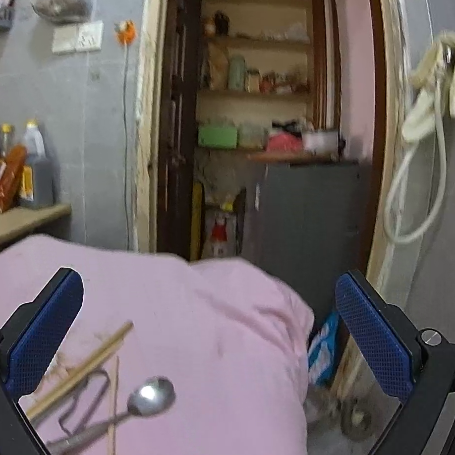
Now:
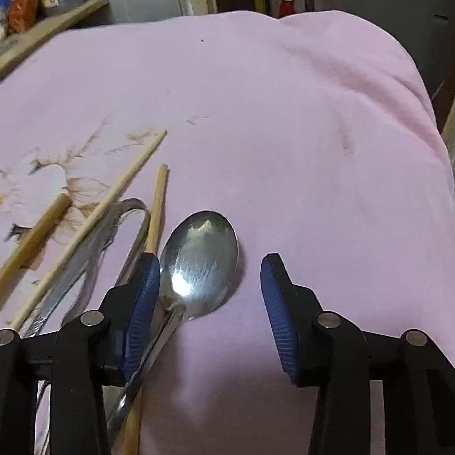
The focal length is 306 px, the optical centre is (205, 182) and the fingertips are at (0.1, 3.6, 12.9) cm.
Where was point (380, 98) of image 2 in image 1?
[251, 325]
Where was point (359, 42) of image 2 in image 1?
[246, 286]
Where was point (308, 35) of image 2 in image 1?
[213, 283]
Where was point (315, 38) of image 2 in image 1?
[217, 286]
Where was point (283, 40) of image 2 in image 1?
[196, 283]
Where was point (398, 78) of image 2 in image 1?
[270, 308]
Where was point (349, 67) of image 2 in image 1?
[234, 305]
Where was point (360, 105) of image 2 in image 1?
[237, 330]
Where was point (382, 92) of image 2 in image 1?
[252, 322]
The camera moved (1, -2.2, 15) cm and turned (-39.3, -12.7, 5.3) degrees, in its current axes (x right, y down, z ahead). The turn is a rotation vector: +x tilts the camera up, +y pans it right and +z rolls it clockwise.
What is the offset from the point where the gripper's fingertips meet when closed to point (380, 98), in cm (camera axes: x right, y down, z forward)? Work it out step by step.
Same point in image 1: (251, 325)
Lens distortion: too large to triangulate
Estimated depth: about 18.2 cm
Right of the camera: about 12.2 cm
Down from the camera: about -5.8 cm
Offset = (right, down, depth) - fingertips = (12.2, -5.8, 18.2) - (0.1, 3.6, 12.9) = (12.1, -9.4, 5.3) cm
Would the fingertips close on that exact spot? no
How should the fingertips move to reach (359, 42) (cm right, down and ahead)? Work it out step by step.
Same point in image 1: (246, 286)
Lens distortion: too large to triangulate
Estimated depth: about 22.5 cm
Right of the camera: about 13.6 cm
Down from the camera: about -12.3 cm
Offset = (right, down, depth) - fingertips = (13.6, -12.3, 22.5) - (0.1, 3.6, 12.9) = (13.5, -15.9, 9.6) cm
Would the fingertips close on that exact spot? no
